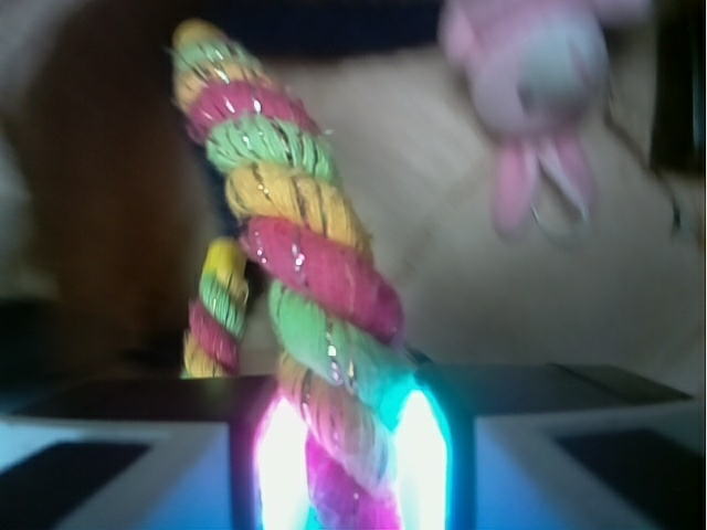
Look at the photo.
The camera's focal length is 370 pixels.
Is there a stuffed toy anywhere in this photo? Yes, a pink one.
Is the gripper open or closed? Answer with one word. Open
Distance of the pink soft toy at [529, 77] from camera < 19 cm? Yes.
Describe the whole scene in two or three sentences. A thick twisted rope in pink, green and yellow with shiny threads runs from the upper left down between the gripper's jaws, which are lit by bright pinkish-white and cyan light. A thinner-looking piece of similar rope is at the left, and a pink and white soft toy lies at the upper right on a pale surface. The background is dim and blurry, with dark areas on the left and along the top.
